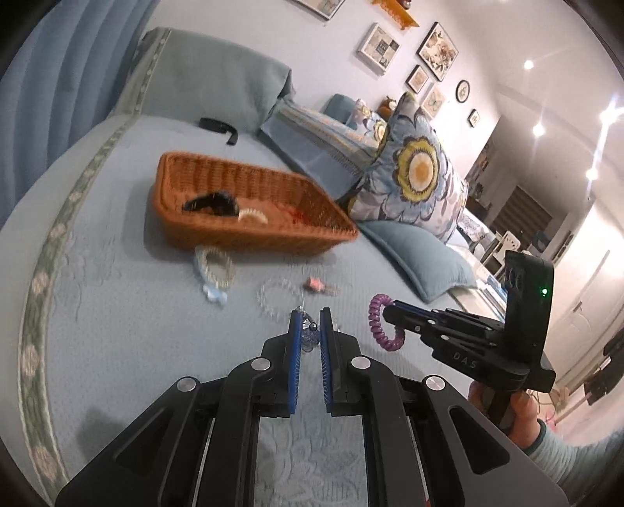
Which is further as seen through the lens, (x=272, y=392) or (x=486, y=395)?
(x=486, y=395)

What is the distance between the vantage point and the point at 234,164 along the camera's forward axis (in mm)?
366

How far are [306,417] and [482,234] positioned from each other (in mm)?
2491

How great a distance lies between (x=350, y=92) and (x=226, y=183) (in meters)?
1.467

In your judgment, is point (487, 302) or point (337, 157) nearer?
point (337, 157)

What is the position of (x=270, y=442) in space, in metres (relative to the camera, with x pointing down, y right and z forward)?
(0.143, -0.032, 0.143)

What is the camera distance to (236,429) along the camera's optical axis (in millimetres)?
48

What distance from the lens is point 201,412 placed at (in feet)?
0.191

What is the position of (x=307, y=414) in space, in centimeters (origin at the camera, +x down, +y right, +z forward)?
(13.6, -0.4, 17.7)

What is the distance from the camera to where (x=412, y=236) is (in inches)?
22.69

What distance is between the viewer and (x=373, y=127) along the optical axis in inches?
50.72

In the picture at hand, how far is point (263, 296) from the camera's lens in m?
0.261

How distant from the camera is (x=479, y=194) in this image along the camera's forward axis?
3897 mm

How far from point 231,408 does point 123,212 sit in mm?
315

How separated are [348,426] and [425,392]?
0.544ft

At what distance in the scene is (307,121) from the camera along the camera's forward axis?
0.873 meters

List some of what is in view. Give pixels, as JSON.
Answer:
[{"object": "clear charm chain", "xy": [310, 334]}]
